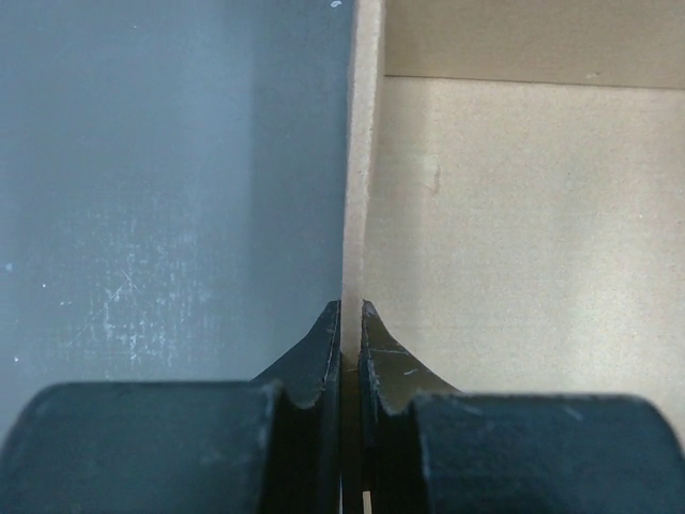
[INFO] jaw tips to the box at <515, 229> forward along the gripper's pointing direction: 34 mm
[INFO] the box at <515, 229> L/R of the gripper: right
